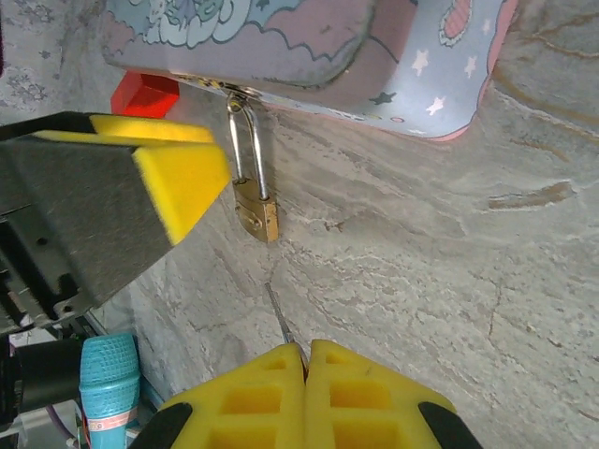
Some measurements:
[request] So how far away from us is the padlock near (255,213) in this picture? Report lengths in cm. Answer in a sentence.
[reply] It's about 18.6 cm away.
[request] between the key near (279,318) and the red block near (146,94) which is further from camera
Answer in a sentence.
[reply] It would be the red block.
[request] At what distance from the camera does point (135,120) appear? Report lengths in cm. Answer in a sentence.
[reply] I'd estimate 19.2 cm.
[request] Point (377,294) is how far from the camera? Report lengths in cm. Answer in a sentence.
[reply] It's about 15.6 cm away.
